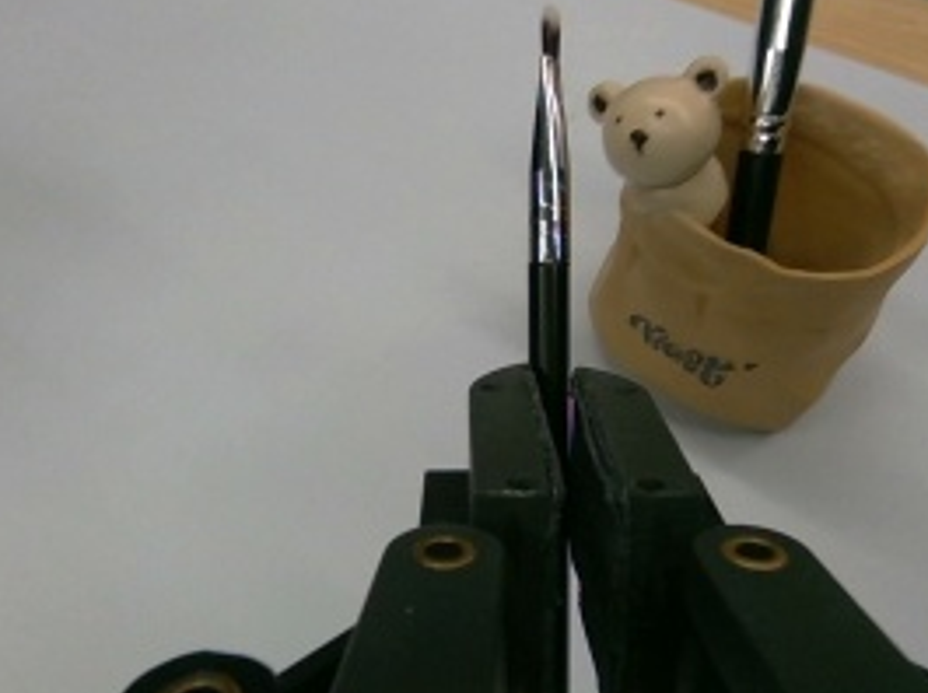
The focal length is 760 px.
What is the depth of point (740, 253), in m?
0.180
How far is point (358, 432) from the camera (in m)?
0.250
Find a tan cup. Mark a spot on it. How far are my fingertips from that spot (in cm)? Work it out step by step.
Where the fingertips would meet: at (545, 428), depth ≈ 11.2 cm
Tan cup: at (737, 323), depth ≈ 19.6 cm
Ahead = object depth − fingertip depth = 19.6 − 11.2 = 8.4 cm
Right of the fingertips ≈ 5.6 cm
Down from the fingertips ≈ -2.2 cm
Total distance = √(ahead² + right² + down²) = √(8.4² + 5.6² + (-2.2)²) = 10.3 cm
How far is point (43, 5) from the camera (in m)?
0.405
